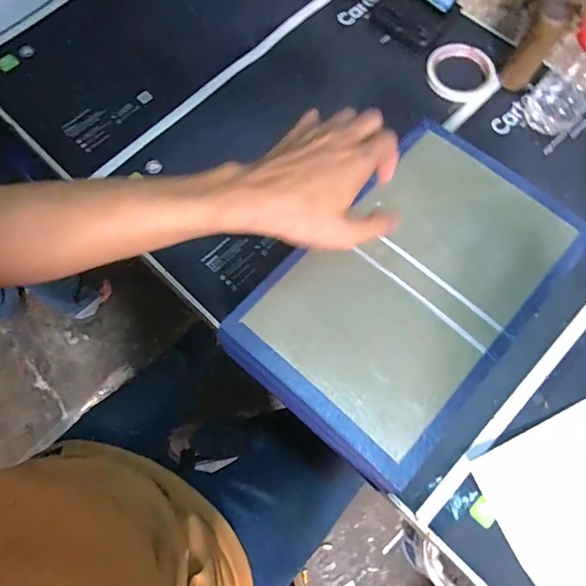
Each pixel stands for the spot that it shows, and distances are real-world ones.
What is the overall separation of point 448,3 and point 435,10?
0.019 m

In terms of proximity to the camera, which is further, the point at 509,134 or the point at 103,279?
the point at 103,279

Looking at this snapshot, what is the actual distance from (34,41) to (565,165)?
810 mm

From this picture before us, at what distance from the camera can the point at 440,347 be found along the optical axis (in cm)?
40.7

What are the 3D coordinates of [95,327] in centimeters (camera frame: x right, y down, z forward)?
(-63.2, 11.4, 135.0)

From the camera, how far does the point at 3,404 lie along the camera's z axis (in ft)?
4.225

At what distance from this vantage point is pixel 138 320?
1.381 m

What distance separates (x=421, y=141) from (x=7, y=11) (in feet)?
2.281

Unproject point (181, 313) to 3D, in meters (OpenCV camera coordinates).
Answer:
(-0.375, 0.073, 1.420)

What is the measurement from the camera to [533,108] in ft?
2.181

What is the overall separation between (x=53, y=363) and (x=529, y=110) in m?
1.382

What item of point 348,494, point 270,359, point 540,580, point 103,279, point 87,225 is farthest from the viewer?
point 103,279

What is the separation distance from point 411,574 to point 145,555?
996 mm

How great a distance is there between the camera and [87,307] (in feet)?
4.337

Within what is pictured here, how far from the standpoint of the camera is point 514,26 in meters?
0.724

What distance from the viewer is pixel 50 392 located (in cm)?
127.6

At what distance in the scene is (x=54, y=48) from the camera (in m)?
0.675

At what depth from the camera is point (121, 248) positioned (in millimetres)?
314

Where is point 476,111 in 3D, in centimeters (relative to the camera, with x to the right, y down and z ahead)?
(26.8, -26.5, 66.0)

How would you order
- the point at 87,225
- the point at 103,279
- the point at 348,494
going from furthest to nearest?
1. the point at 103,279
2. the point at 348,494
3. the point at 87,225

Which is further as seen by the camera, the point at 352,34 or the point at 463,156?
the point at 352,34

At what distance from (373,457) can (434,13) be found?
2.239ft

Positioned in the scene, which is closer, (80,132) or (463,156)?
(463,156)
